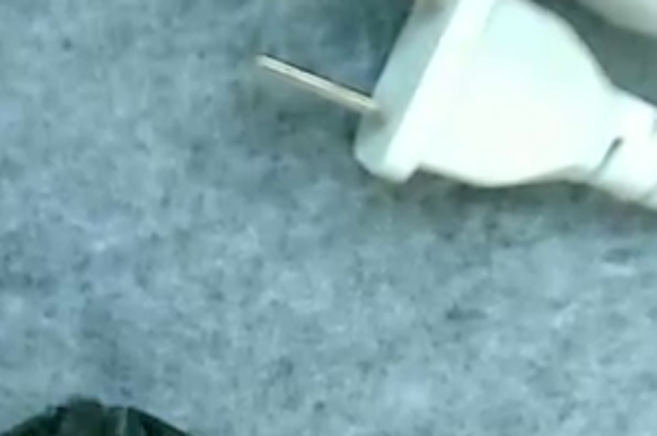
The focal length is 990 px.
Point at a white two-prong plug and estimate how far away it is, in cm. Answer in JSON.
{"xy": [490, 95], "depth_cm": 10.0}
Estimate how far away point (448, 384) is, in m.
0.121
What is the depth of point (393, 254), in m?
0.116
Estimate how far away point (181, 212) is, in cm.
11.4
